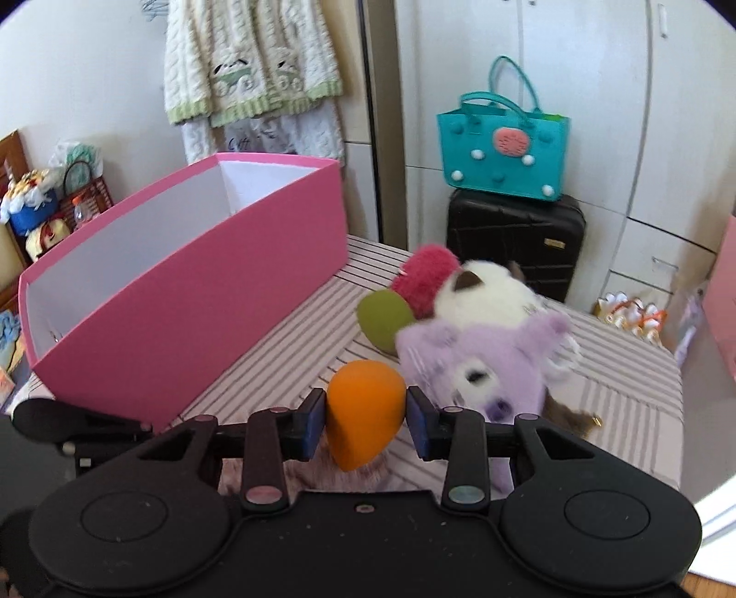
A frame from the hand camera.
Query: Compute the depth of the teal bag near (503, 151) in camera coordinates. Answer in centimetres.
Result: around 65.1 cm
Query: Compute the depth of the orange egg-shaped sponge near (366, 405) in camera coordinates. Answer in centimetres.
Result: around 12.6 cm
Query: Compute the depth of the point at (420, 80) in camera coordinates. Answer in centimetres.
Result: around 79.6 cm
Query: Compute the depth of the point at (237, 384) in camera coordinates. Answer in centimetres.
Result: around 24.8 cm
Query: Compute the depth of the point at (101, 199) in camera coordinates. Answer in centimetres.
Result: around 90.5 cm
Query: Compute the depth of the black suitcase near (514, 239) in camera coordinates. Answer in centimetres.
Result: around 74.8 cm
